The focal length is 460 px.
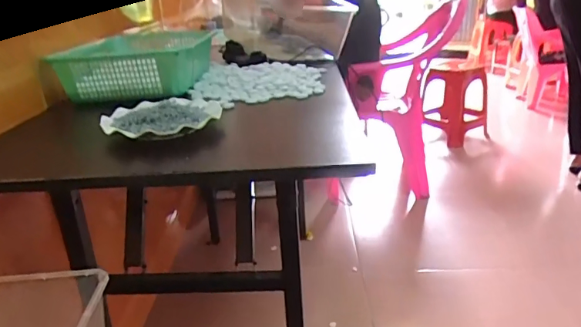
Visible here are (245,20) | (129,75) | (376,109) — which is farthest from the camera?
(245,20)

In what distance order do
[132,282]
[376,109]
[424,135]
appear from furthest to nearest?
1. [424,135]
2. [376,109]
3. [132,282]

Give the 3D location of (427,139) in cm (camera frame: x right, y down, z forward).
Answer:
(76.8, -13.6, 259.1)

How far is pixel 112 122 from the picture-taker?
2.434ft

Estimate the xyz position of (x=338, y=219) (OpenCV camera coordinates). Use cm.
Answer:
(19.5, 22.6, 186.6)

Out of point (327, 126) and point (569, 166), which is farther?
point (569, 166)

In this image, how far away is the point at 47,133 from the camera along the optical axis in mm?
971

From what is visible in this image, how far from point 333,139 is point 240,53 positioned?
0.351 meters

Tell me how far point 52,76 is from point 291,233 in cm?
59.1

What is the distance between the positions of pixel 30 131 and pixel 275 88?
51.6 centimetres

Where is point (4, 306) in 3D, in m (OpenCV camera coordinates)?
(-0.425, 0.212, 0.685)

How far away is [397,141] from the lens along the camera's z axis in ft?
7.330

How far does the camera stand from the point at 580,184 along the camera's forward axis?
2.095 m

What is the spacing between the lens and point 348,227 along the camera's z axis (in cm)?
187.1

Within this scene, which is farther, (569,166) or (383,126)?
(569,166)

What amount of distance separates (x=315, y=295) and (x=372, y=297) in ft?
0.610

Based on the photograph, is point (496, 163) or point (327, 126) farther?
point (496, 163)

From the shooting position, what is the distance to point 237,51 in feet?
4.025

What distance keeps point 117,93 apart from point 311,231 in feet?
3.731

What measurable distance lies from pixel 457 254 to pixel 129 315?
126.4 centimetres

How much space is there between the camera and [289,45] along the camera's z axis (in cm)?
146.3

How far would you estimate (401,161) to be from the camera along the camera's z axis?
2.343 metres

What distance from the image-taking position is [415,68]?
2.216 metres
